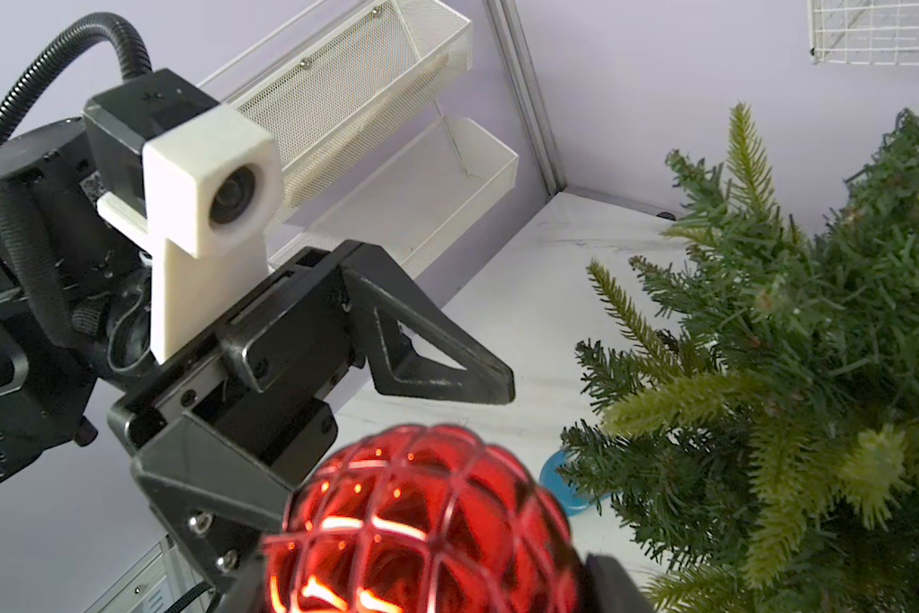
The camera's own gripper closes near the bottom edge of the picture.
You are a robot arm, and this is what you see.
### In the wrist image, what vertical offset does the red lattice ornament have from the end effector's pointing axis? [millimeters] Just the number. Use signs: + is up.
23

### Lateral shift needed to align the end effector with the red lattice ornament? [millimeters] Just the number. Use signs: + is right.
-1

